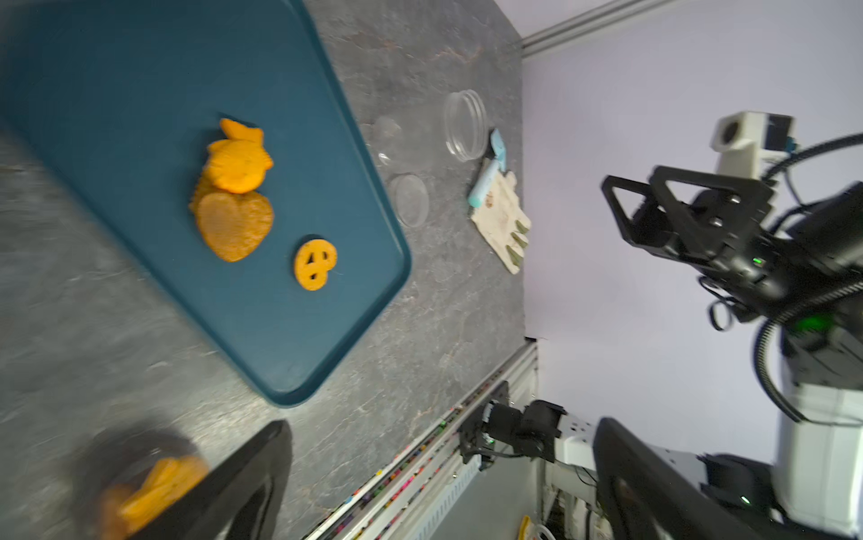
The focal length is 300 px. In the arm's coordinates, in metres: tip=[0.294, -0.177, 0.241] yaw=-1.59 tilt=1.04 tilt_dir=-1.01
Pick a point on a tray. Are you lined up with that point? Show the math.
Tray: at (124, 77)
Where the gripper would land if lowered straight down: (193, 346)
Gap right in the picture ≈ -0.040 m
Gap up in the picture ≈ 0.164 m
Picture right, in the arm's axes = (cos(yaw), sin(yaw)) = (cos(-1.59), sin(-1.59)) = (-0.019, -1.000)
Picture up, in the arm's axes = (-sin(yaw), cos(yaw)) = (1.000, -0.019)
Move = gap right × picture right + gap up × picture up = -0.040 × (-0.019, -1.000) + 0.164 × (1.000, -0.019) = (0.165, 0.037) m
Target = tip + move = (0.294, -0.177) + (0.165, 0.037) = (0.459, -0.140) m
Distance to move = √(0.165² + 0.037²) = 0.169 m
Lined up (within 0.02 m)? 0.169 ≥ 0.02, so no
